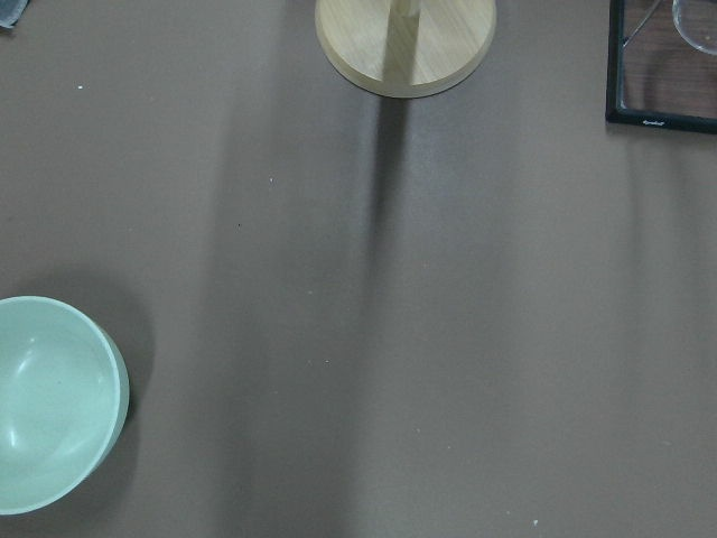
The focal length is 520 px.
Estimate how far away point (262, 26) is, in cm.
43.9
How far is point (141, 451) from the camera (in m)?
0.374
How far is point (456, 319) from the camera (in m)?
0.388
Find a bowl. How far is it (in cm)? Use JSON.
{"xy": [63, 372], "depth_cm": 38.1}
